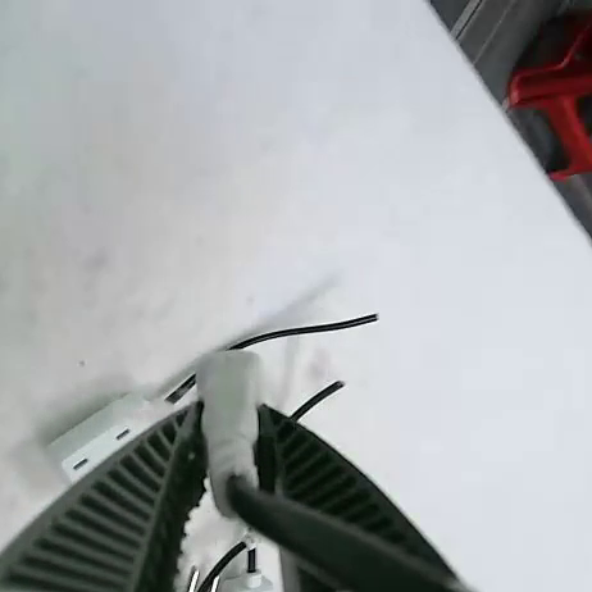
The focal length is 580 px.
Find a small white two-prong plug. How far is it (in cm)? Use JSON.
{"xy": [228, 415], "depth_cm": 11.7}
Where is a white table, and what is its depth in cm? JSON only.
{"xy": [168, 154], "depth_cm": 29.3}
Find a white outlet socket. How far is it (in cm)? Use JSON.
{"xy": [109, 437], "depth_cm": 29.1}
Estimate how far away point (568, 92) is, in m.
1.395
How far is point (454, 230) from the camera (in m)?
0.400
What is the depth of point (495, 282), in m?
0.424
